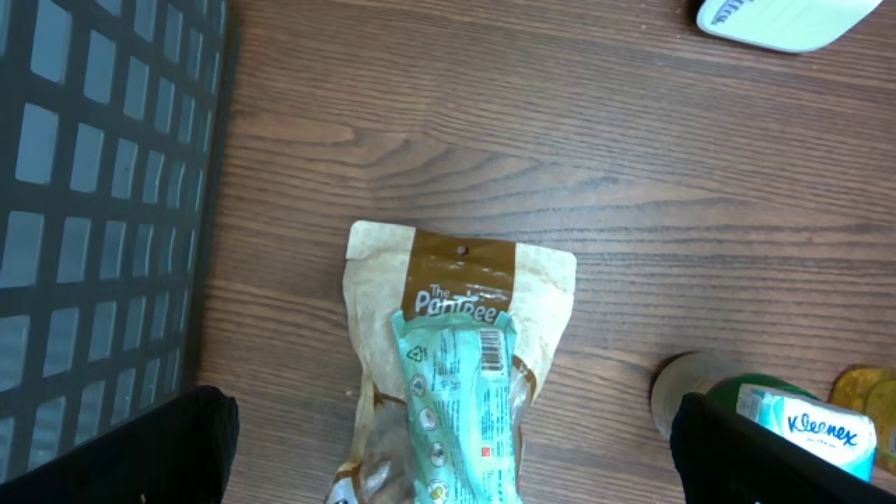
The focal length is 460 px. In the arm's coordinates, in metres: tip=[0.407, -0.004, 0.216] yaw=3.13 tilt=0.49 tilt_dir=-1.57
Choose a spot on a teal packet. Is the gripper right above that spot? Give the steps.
Teal packet: at (455, 349)
Going straight down, the gripper lands at: (449, 319)
Offset right in the picture ~ 0.004 m
Offset up in the picture ~ -0.016 m
Picture right, in the arm's axes = (cos(yaw), sin(yaw)) = (cos(3.13), sin(3.13)) = (-1.000, 0.012)
Picture up, in the arm's axes = (-sin(yaw), cos(yaw)) = (-0.012, -1.000)
Move = offset right * picture right + offset up * picture up = 0.004 * (-1.000, 0.012) + (-0.016) * (-0.012, -1.000) = (-0.004, 0.016) m
Target = tip + move = (0.407, -0.004) + (-0.004, 0.016) = (0.403, 0.012) m
Length of the move = sqrt((-0.004)**2 + 0.016**2) = 0.016 m
Lined up (within 0.02 m)? 0.016 < 0.02, so yes
